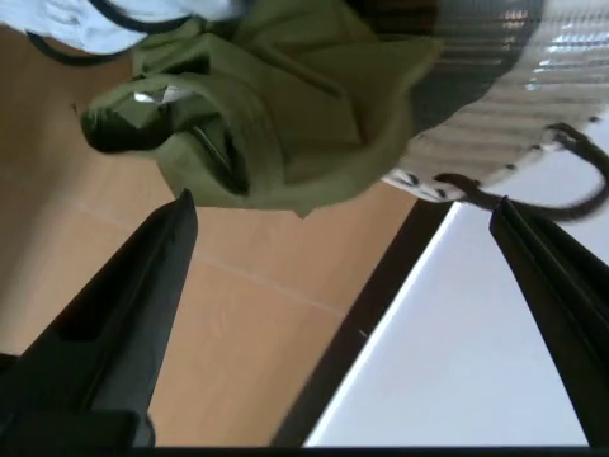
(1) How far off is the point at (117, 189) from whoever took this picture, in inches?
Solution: around 23.3in
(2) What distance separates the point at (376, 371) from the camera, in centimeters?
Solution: around 84.1cm
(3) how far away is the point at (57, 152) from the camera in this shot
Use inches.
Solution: around 21.2in
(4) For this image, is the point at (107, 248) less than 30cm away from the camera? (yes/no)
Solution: no
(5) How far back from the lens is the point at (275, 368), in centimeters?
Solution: around 88.0cm
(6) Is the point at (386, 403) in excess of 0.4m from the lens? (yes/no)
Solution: yes
